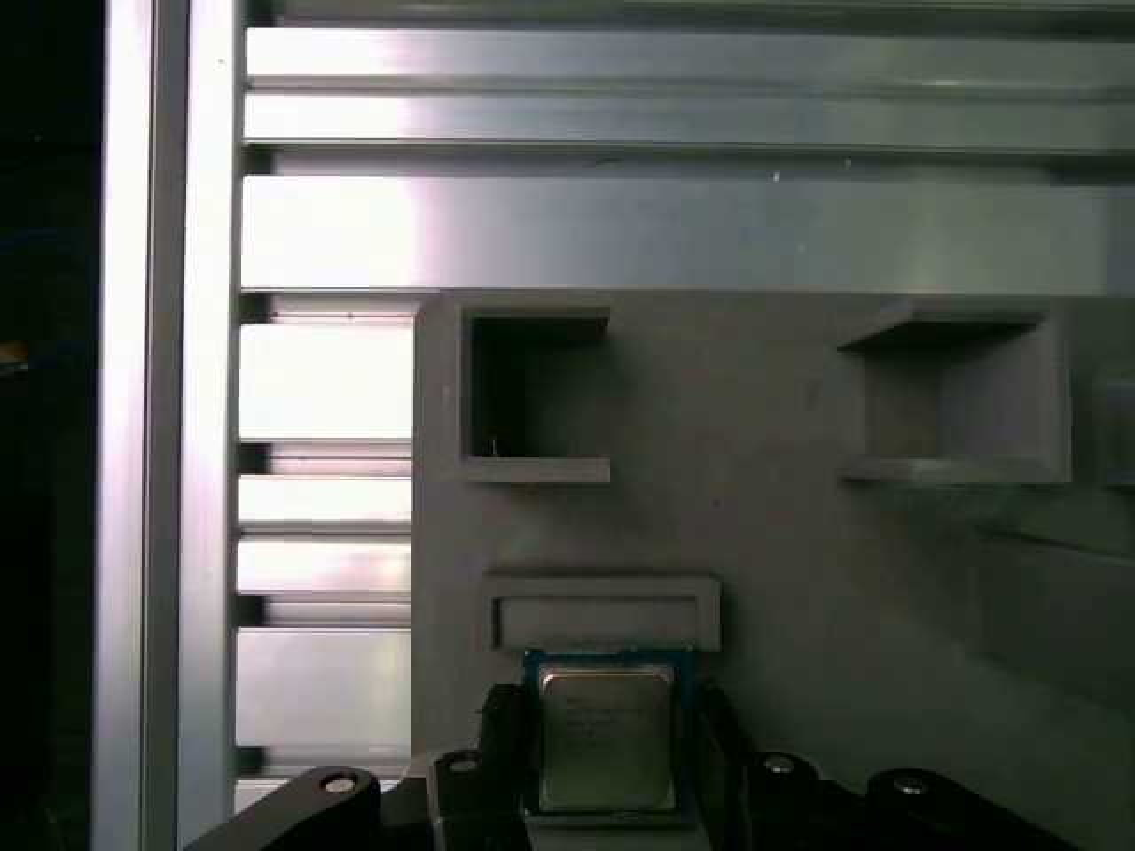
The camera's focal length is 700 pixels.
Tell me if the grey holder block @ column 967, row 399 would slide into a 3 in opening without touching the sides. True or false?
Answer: True
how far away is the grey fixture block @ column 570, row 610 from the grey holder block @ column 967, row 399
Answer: About 4.2 in.
